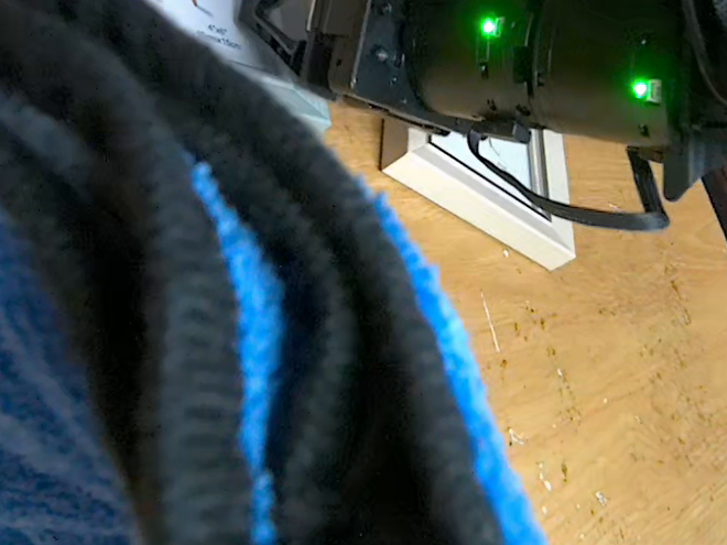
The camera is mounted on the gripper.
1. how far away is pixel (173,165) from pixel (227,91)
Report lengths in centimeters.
~1.0 centimeters
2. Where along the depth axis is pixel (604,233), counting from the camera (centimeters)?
~55.1 centimeters
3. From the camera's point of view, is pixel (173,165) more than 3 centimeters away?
yes
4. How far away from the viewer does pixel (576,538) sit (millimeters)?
~411 millimeters
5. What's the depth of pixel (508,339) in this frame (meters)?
~0.427 meters
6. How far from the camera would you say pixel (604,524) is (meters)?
~0.432 meters
